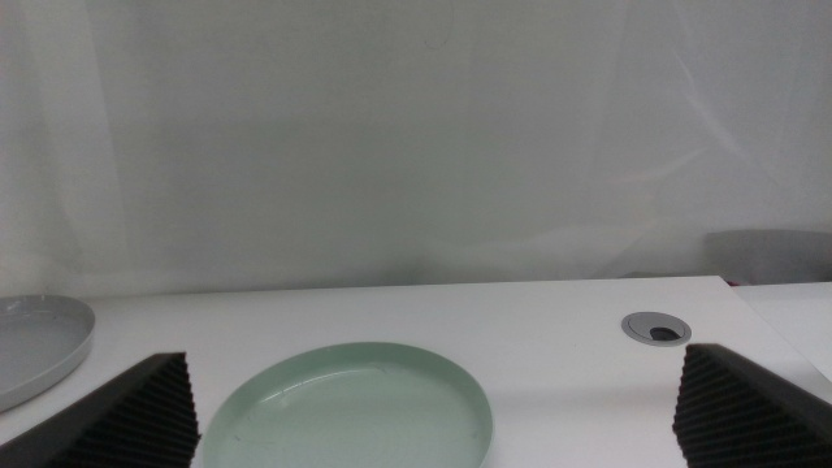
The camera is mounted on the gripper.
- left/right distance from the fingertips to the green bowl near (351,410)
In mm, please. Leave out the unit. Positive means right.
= -54
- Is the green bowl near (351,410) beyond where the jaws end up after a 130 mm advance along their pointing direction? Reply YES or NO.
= YES
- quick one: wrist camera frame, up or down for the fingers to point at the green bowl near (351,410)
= down
